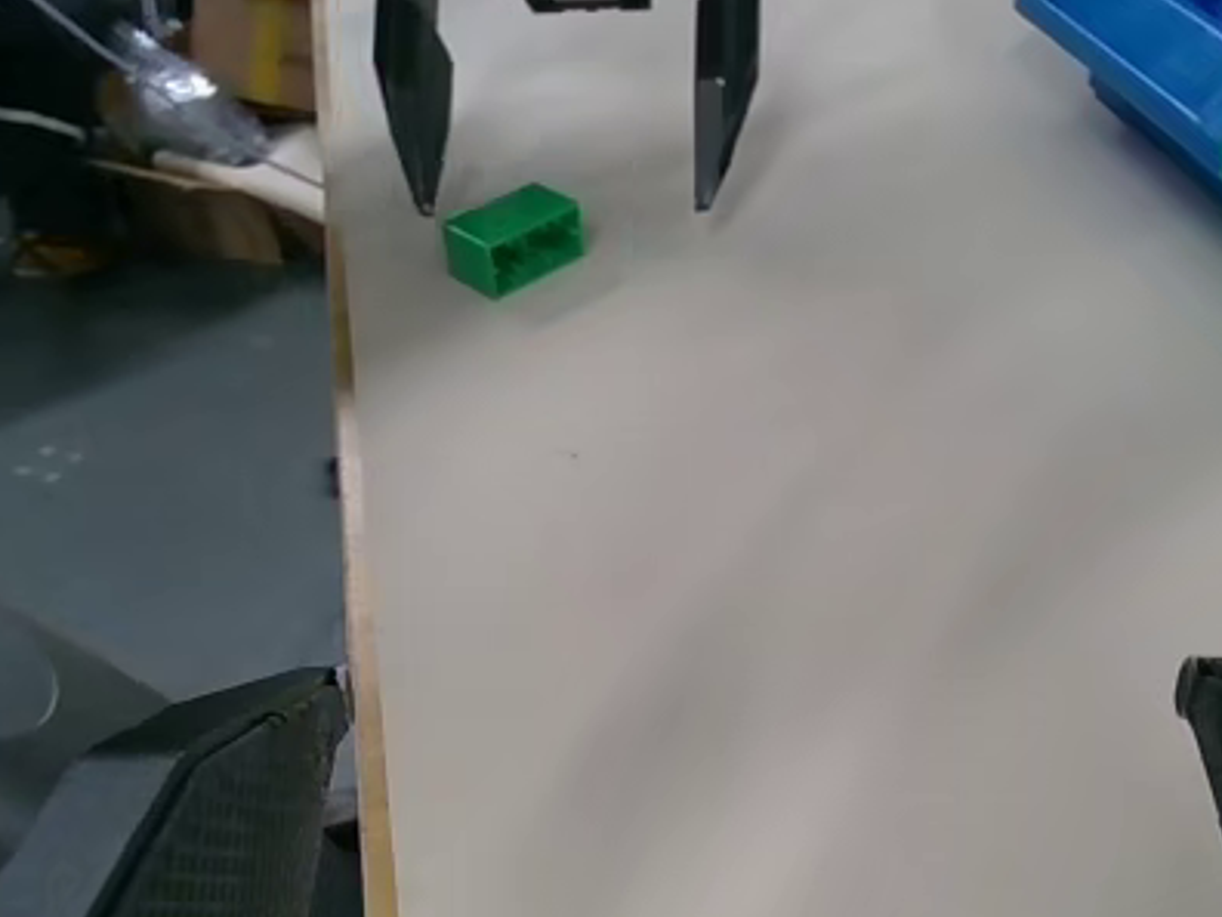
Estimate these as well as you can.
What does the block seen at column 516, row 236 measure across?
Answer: roughly 0.023 meters
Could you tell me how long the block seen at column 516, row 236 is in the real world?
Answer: About 0.037 meters, I think.
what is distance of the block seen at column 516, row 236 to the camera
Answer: About 0.298 meters from the camera.
